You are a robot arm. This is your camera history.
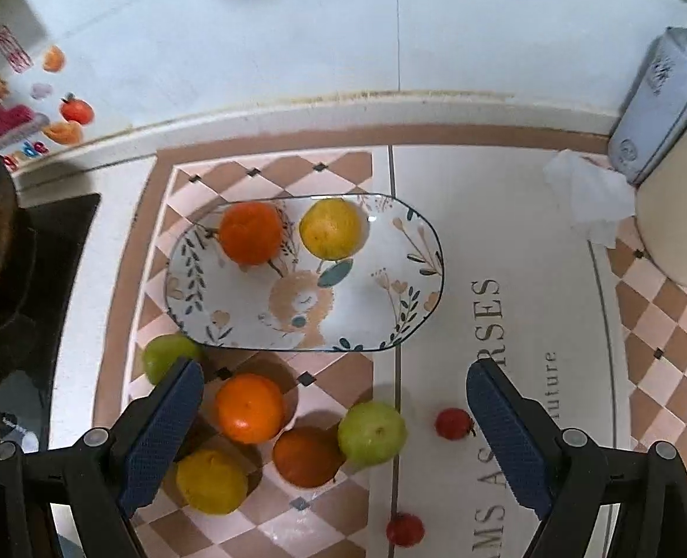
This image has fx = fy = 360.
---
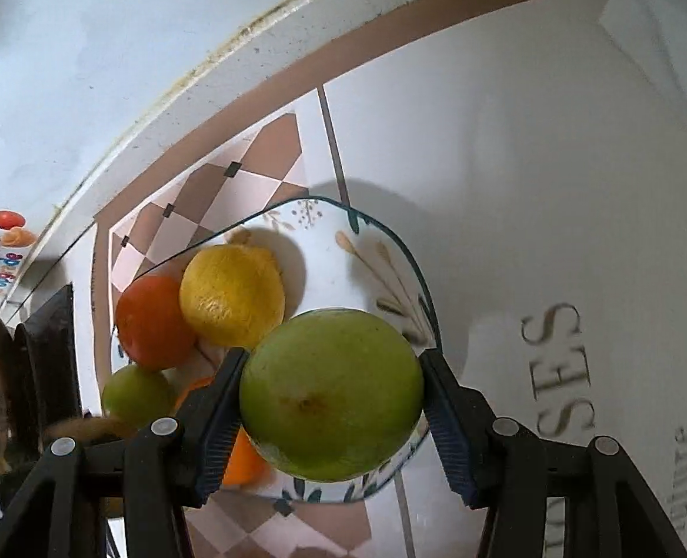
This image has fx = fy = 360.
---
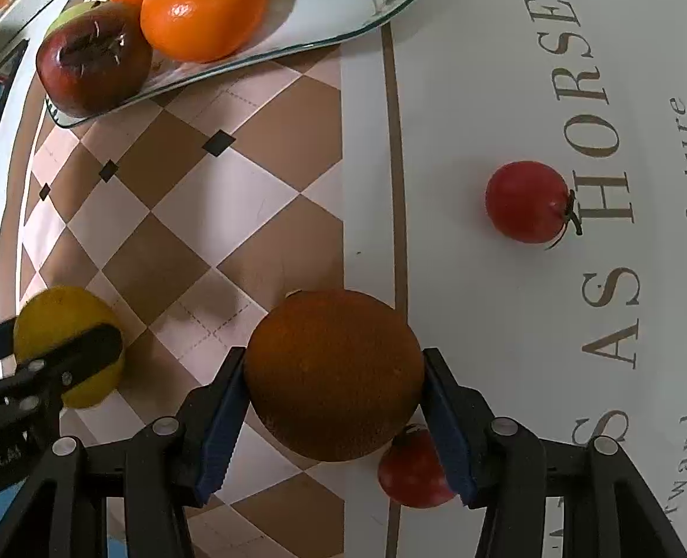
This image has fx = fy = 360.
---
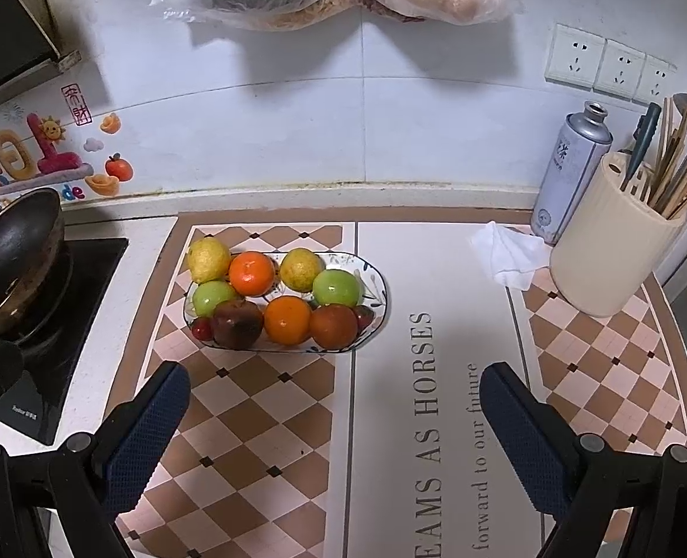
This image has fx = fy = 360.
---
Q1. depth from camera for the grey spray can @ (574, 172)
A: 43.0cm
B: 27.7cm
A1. A

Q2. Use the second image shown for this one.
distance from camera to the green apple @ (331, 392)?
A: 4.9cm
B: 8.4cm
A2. B

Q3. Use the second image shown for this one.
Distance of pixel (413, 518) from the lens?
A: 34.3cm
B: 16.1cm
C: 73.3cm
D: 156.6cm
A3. B

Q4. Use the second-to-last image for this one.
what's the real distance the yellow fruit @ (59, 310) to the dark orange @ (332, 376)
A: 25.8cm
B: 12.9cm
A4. B

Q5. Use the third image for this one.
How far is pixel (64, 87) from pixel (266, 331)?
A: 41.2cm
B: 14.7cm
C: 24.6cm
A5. B

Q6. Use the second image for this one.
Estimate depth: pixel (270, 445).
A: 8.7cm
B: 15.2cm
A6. A

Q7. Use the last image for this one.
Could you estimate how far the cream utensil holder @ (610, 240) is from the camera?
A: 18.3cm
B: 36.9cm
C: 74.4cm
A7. B

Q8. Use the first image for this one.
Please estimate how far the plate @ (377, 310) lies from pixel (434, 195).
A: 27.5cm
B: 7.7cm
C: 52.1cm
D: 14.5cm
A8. D

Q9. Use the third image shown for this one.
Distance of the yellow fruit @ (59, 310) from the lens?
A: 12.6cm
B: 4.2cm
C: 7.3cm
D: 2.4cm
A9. A

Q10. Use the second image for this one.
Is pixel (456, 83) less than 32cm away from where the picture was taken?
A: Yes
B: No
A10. A

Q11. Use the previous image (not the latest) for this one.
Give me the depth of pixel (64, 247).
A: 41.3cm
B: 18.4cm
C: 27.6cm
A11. B

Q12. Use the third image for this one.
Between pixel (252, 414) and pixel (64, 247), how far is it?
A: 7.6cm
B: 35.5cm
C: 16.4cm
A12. C

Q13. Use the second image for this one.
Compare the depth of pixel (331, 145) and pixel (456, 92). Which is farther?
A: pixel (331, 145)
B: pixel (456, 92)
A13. A

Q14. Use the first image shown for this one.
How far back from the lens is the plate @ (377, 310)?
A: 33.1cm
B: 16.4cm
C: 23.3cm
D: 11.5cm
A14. A

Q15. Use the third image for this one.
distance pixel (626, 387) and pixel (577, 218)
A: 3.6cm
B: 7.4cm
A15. B

